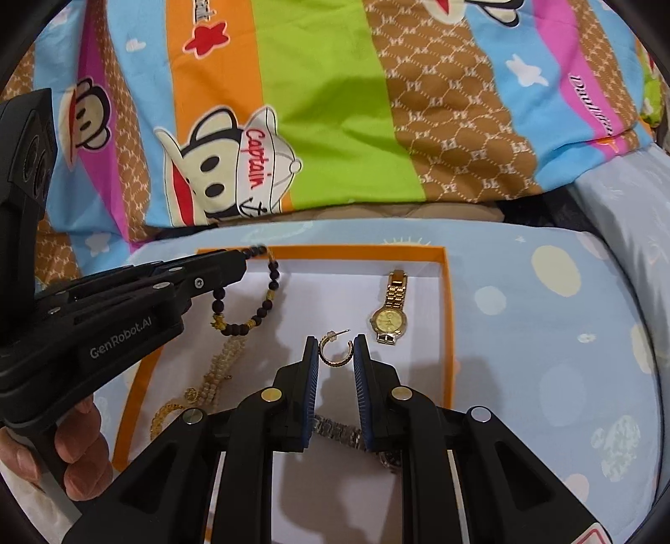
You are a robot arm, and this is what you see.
I'd like the distance from the camera to pixel (143,286). (Unit: cm) A rough figure will do. Format: JSON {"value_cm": 8}
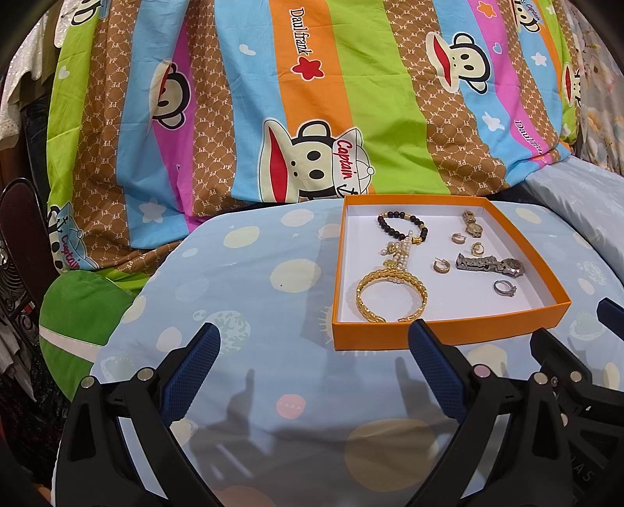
I'd like the distance from the camera to pixel (340,414). (Unit: cm) A rough figure will do. Format: JSON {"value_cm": 12}
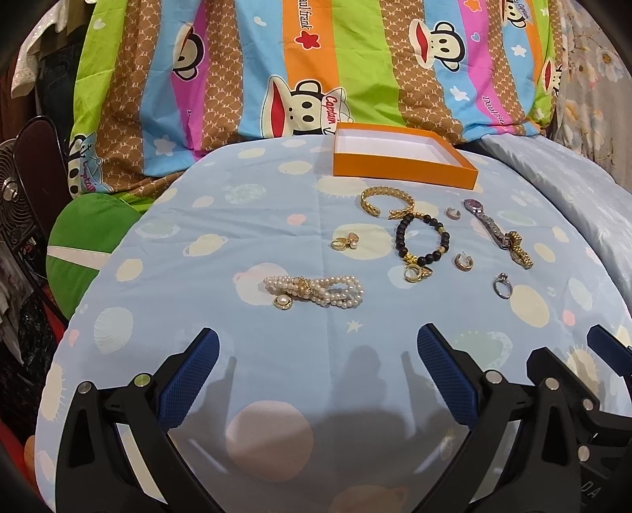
I'd like the distance from the camera to pixel (188,126). (Unit: cm) A rough figure will do. Format: JSON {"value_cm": 51}
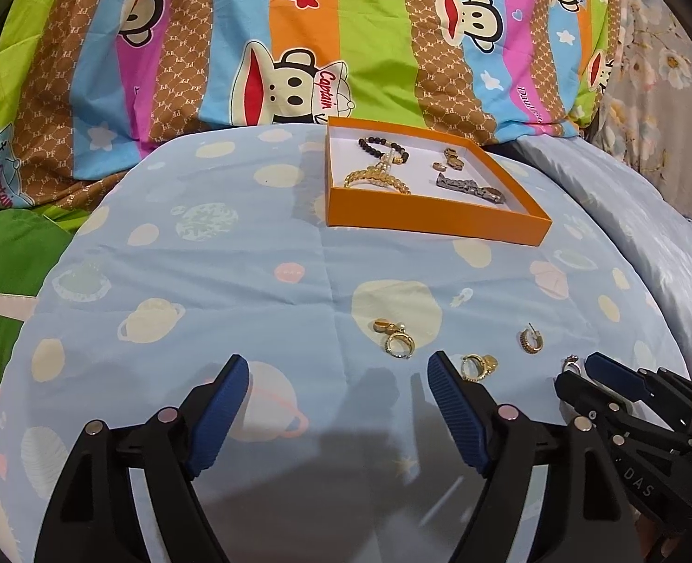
I'd like the distance from the camera to pixel (287,326). (Unit: cm) A rough figure will do. Format: JSON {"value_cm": 15}
